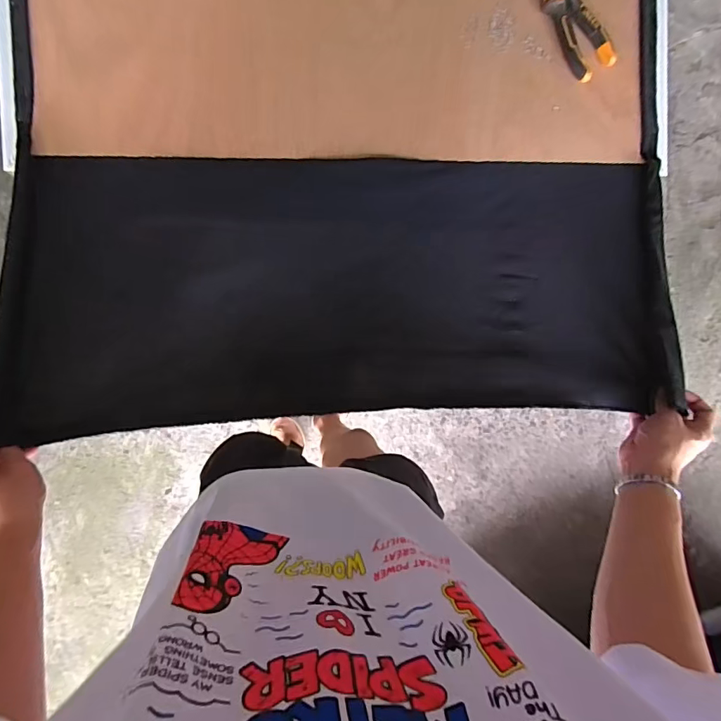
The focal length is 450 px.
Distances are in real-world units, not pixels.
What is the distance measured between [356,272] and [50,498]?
116.1 cm

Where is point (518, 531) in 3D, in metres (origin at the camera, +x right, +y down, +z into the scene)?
(0.505, 0.548, 1.496)

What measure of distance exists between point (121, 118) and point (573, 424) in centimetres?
147.8

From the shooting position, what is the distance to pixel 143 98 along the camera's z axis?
21.12 inches

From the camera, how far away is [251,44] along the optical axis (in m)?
0.55

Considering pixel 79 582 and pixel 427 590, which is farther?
pixel 79 582

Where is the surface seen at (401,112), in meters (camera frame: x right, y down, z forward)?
(0.054, -0.328, 0.592)

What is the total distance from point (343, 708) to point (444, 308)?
490 millimetres

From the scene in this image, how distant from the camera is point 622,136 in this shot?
2.070ft

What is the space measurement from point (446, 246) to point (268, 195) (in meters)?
0.25

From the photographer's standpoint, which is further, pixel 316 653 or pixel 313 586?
pixel 313 586

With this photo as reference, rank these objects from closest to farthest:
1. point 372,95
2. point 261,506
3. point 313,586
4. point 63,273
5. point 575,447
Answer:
point 313,586 → point 261,506 → point 63,273 → point 372,95 → point 575,447

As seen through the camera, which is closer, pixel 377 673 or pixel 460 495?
pixel 377 673

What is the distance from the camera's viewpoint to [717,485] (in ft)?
5.33

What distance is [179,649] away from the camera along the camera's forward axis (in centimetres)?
26.3

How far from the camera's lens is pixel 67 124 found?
0.52 meters

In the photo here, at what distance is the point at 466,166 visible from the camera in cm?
61.9

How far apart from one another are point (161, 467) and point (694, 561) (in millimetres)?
1783

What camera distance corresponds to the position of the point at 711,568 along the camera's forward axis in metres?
1.62

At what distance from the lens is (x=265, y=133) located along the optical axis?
1.862 ft

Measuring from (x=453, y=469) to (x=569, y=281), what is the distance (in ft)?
3.15

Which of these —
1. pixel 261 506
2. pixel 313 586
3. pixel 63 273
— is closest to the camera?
pixel 313 586

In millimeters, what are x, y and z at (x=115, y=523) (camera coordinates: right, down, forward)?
(-705, 467, 1299)
